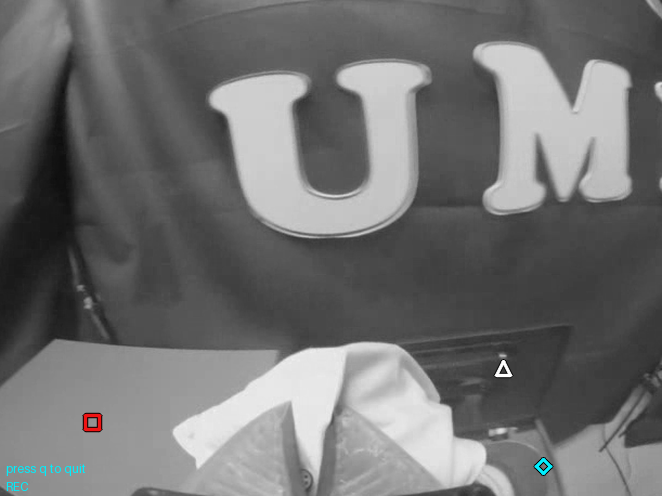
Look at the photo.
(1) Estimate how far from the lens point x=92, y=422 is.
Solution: ~0.251 m
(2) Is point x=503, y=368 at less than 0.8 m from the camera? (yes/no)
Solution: Yes
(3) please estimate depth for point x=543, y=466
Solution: ~0.358 m
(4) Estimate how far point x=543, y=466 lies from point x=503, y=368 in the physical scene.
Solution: ~0.235 m
